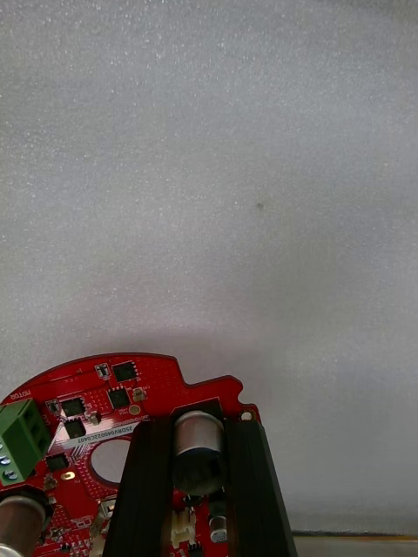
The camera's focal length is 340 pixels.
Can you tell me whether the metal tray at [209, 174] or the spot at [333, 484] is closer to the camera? the metal tray at [209, 174]
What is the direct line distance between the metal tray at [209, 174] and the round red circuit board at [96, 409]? 0.087 m
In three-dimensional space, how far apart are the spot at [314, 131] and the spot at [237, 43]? 0.039 m
